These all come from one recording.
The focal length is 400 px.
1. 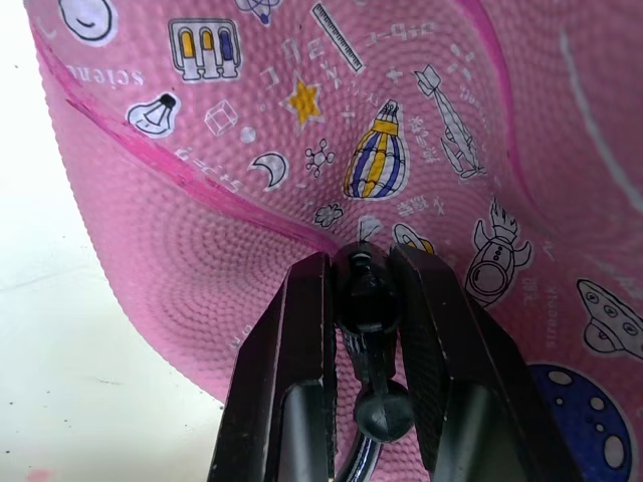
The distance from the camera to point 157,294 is 95 millimeters.
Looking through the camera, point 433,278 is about 79 millimeters away.
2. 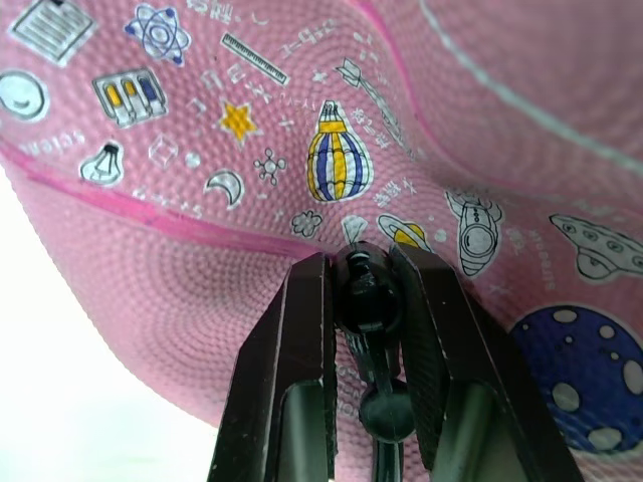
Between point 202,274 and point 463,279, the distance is 59 millimeters.
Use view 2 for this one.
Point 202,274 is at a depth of 82 millimeters.
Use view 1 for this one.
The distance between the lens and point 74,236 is 117 millimeters.
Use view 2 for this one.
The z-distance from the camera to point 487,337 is 65 millimeters.
